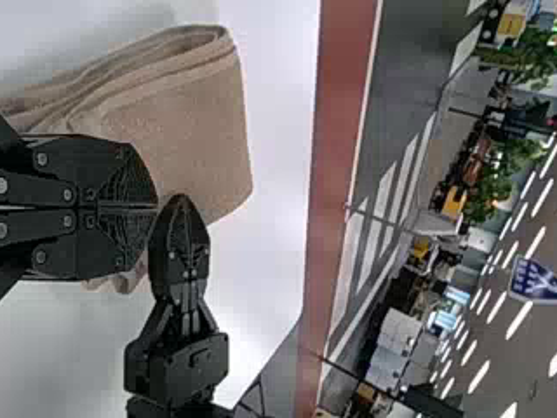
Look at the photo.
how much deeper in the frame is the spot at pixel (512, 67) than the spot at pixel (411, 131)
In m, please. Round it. 2.2 meters
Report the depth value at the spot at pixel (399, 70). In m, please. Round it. 3.8 meters
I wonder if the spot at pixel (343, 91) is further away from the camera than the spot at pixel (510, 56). nope
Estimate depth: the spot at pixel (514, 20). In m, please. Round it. 7.0 meters
